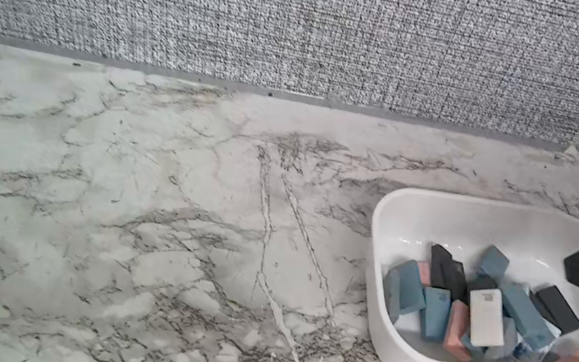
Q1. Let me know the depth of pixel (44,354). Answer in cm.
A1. 34.7 cm

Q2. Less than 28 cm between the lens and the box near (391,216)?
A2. no

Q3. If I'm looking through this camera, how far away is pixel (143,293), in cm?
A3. 38.7 cm

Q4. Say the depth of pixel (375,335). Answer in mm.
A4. 365 mm

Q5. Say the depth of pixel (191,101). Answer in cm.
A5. 53.5 cm

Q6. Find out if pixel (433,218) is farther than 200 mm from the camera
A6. yes

